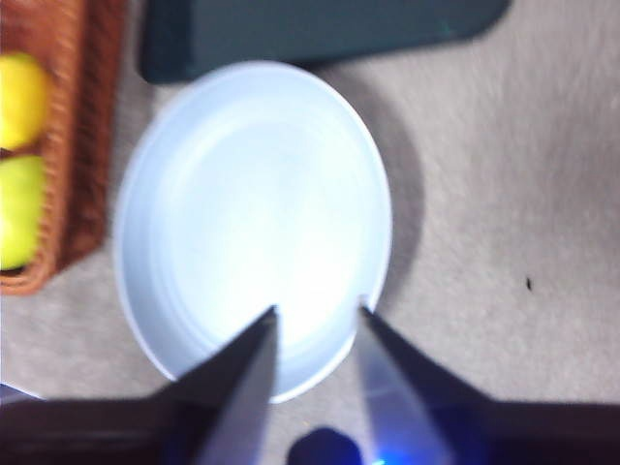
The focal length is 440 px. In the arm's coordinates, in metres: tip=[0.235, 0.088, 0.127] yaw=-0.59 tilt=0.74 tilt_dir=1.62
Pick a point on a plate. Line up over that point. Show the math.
Plate: pixel (253, 223)
Where the gripper would land: (427, 330)
Offset right in the image ≈ -0.108 m
Offset up in the image ≈ 0.065 m
Image right, in the arm's axes = (cos(yaw), sin(yaw)) = (cos(-0.59), sin(-0.59)) = (0.831, -0.556)
Image up, in the arm's axes = (-sin(yaw), cos(yaw)) = (0.556, 0.831)
Move = offset right × image right + offset up × image up = -0.108 × (0.831, -0.556) + 0.065 × (0.556, 0.831) = (-0.054, 0.114) m
Goal = tip + move = (0.235, 0.088) + (-0.054, 0.114) = (0.181, 0.202) m
Distance to move = √((-0.054)² + 0.114²) = 0.126 m
Already lined up (within 0.02 m)? 0.126 ≥ 0.02, so no
